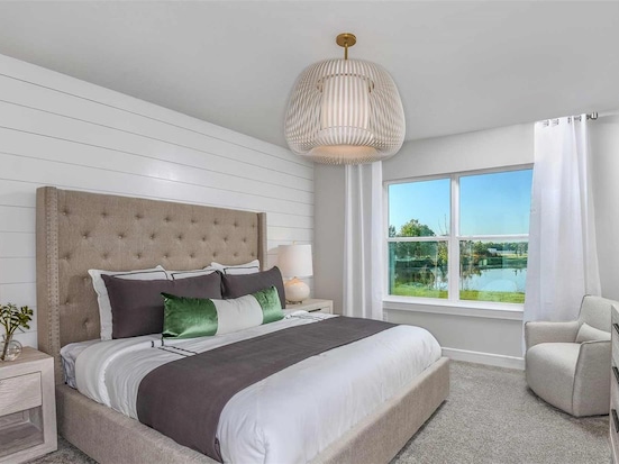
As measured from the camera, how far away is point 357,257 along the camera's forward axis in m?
4.61

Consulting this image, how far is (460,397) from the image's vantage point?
311 centimetres

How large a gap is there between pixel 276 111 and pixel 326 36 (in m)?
1.25

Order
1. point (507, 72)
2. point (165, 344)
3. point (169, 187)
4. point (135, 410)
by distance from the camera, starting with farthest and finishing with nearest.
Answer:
1. point (169, 187)
2. point (507, 72)
3. point (165, 344)
4. point (135, 410)

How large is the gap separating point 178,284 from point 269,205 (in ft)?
6.11

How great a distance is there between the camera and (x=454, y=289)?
4.32 meters

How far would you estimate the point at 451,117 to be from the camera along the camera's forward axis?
360 cm

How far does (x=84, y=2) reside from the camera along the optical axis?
1899 millimetres

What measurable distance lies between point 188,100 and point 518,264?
11.5 ft

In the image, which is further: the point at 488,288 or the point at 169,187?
the point at 488,288

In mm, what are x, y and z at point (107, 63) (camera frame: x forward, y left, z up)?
(2503, 1305, 1086)

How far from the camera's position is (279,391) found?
158 centimetres

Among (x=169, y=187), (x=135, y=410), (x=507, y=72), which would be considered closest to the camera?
(x=135, y=410)

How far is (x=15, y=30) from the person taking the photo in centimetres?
212

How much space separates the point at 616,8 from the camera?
1974 mm

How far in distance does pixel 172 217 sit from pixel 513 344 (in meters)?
3.43

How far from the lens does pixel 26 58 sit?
242 cm

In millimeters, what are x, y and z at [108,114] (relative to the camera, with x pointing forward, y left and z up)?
(2892, 1499, 878)

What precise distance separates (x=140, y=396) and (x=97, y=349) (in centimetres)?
60

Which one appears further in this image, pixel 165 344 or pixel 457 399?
pixel 457 399

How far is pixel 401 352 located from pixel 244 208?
2296 millimetres

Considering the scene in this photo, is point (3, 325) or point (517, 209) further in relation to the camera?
point (517, 209)

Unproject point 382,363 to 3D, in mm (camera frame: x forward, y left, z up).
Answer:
(2149, -399, -720)
